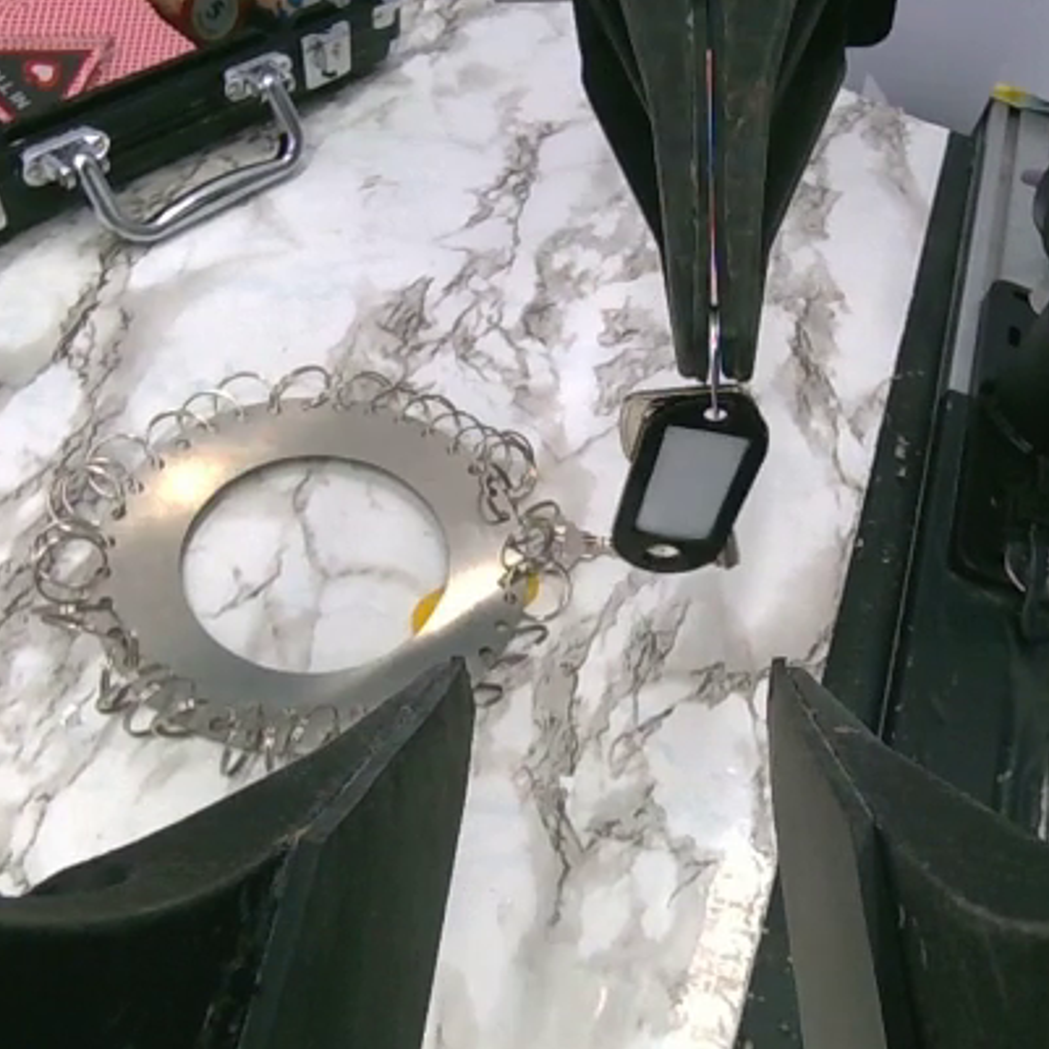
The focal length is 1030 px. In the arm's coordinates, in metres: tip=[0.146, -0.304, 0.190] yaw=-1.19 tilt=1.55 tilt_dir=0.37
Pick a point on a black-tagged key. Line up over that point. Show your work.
Black-tagged key: pixel (691, 487)
Spot straight below the gripper: (507, 1016)
Offset right in the image: about 0.012 m
Offset up in the image: about 0.045 m
Image right, in the arm's axes = (cos(yaw), sin(yaw)) = (cos(-1.19), sin(-1.19)) = (0.372, -0.928)
Image up, in the arm's axes = (-sin(yaw), cos(yaw)) = (0.928, 0.372)
Move = offset right * image right + offset up * image up = 0.012 * (0.372, -0.928) + 0.045 * (0.928, 0.372) = (0.046, 0.006) m
Target = tip + move = (0.146, -0.304) + (0.046, 0.006) = (0.192, -0.298) m
Distance to move = sqrt(0.046^2 + 0.006^2) = 0.046 m
Lined up before the move (within 0.02 m)? 0.046 >= 0.02, so no
